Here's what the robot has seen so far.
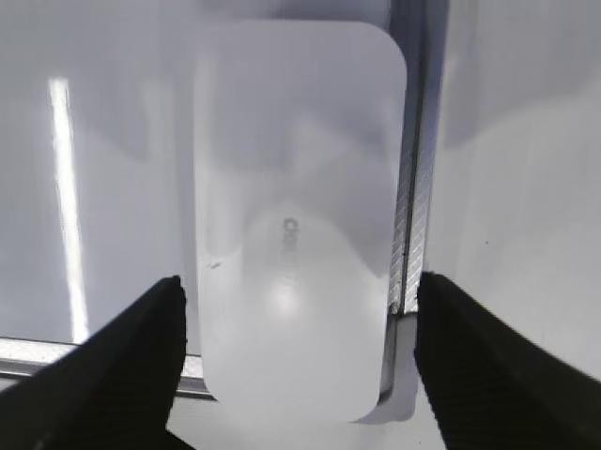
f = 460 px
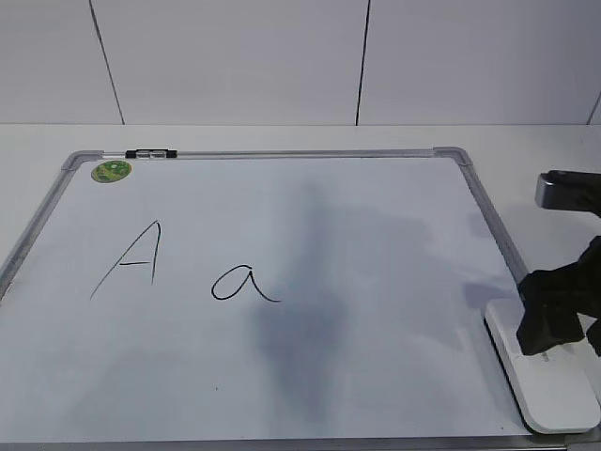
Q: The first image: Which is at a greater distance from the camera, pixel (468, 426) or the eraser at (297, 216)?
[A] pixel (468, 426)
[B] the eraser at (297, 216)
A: [B] the eraser at (297, 216)
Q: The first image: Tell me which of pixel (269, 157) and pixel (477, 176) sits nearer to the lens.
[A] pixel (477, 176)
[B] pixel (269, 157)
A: [B] pixel (269, 157)
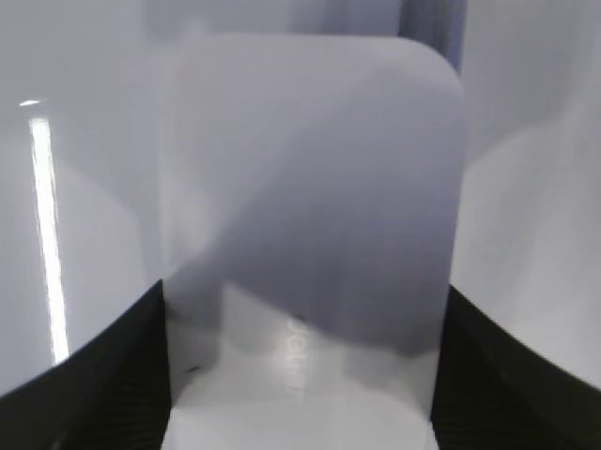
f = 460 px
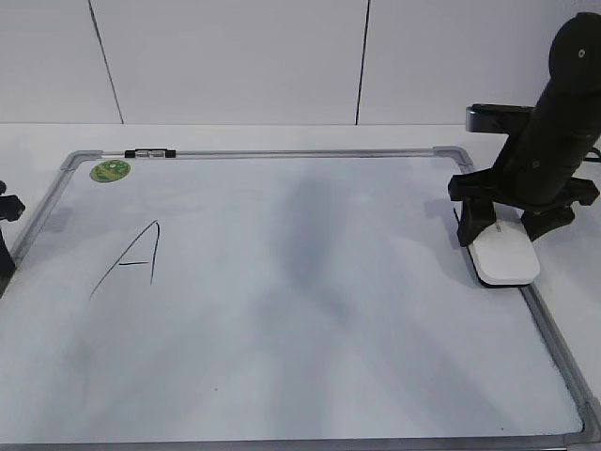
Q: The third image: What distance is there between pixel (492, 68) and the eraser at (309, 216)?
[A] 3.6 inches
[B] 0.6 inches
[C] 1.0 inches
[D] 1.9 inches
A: [A] 3.6 inches
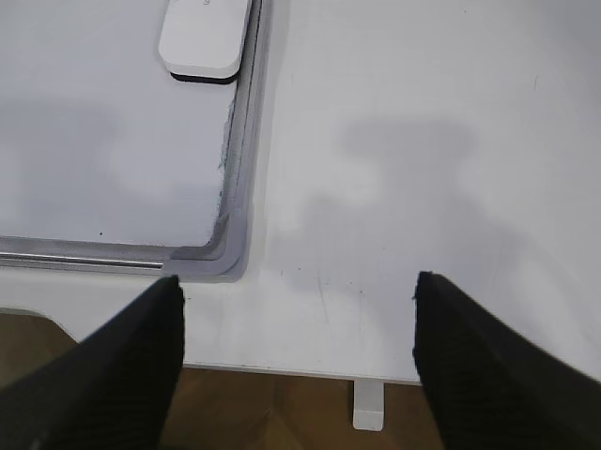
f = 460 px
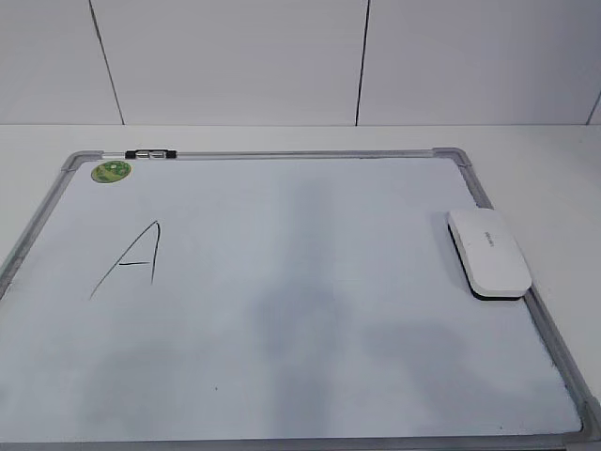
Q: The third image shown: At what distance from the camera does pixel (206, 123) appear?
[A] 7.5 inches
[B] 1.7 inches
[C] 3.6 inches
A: [C] 3.6 inches
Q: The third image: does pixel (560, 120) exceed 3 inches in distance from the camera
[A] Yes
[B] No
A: [A] Yes
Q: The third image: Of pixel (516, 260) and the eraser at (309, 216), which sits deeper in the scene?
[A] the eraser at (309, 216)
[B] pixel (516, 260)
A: [B] pixel (516, 260)
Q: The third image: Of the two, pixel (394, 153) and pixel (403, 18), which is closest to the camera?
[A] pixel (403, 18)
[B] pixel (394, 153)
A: [B] pixel (394, 153)
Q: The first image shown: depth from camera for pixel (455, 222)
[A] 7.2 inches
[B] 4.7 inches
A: [A] 7.2 inches
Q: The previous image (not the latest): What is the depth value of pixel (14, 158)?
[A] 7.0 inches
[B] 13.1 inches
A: [B] 13.1 inches
